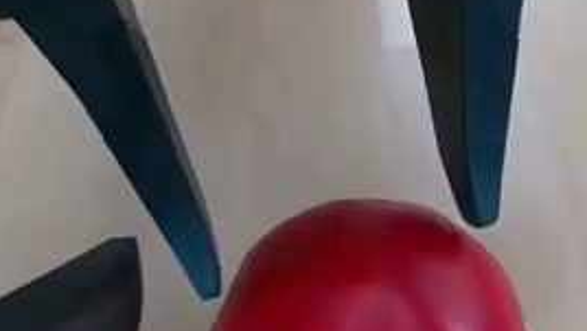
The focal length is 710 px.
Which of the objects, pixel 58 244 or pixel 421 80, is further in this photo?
pixel 421 80

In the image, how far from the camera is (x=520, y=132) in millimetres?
222

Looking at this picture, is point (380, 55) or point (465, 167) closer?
point (465, 167)

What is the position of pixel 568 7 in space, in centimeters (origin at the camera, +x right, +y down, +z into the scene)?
(10.0, -5.7, 25.5)

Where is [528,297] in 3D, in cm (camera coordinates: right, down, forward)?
(6.2, 3.5, 18.7)

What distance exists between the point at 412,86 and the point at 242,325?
132 millimetres

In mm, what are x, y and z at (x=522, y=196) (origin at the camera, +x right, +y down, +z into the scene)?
(67, 9, 207)

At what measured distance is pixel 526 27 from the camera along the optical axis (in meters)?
0.252

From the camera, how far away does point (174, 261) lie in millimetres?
212

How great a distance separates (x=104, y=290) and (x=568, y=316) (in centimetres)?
13.2

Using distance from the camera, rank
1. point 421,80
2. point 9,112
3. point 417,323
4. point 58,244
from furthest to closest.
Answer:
point 9,112 → point 421,80 → point 58,244 → point 417,323

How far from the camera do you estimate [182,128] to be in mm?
247

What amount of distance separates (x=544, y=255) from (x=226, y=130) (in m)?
0.110

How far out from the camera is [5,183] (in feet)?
0.798

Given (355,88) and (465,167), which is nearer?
(465,167)

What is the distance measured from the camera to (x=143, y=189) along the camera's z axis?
12.7 cm

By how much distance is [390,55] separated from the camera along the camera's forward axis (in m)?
0.253

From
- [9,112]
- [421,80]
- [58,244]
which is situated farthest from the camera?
[9,112]

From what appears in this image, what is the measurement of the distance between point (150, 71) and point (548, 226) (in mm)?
126

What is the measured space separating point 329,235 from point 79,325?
0.058 meters

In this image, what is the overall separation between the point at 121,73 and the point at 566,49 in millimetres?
173

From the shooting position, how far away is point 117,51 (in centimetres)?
12.1

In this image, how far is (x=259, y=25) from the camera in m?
0.275
